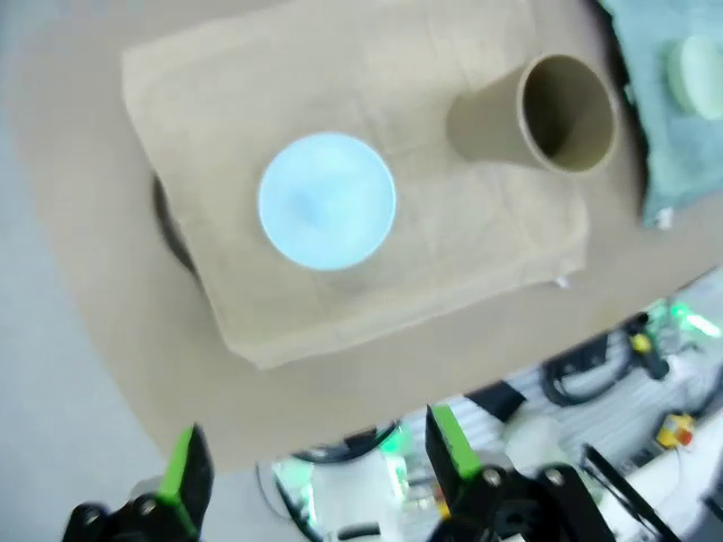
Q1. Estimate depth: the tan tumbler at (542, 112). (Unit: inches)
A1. 11.8 in

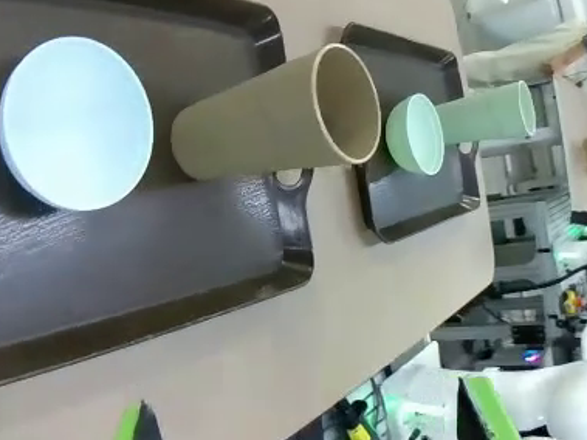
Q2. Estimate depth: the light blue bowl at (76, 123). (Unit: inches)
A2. 14.5 in

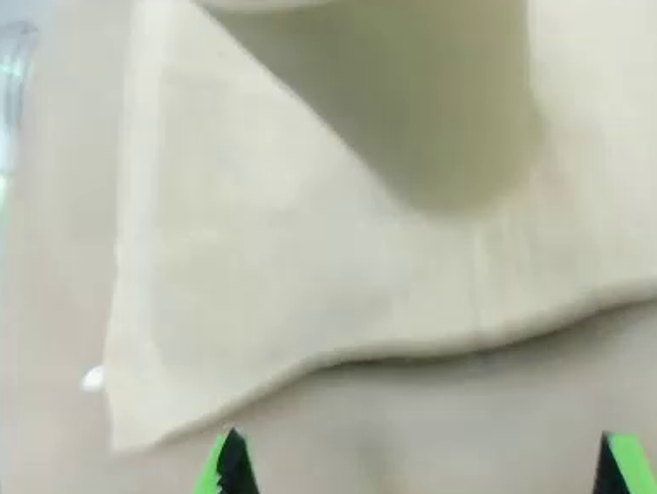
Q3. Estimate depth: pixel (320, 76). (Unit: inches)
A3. 6.1 in

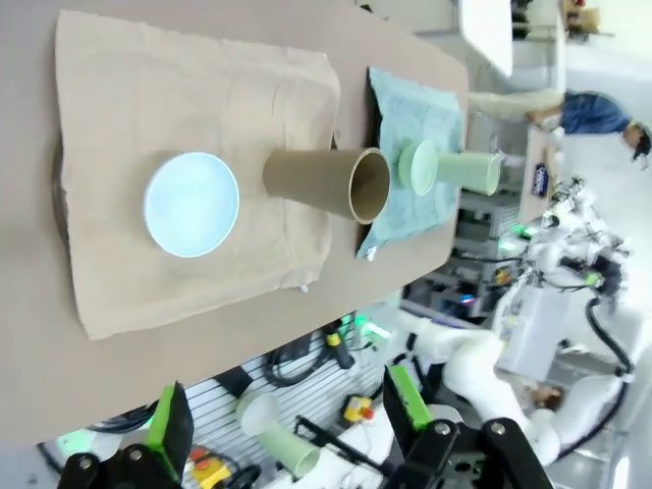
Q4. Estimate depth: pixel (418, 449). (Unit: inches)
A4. 3.5 in

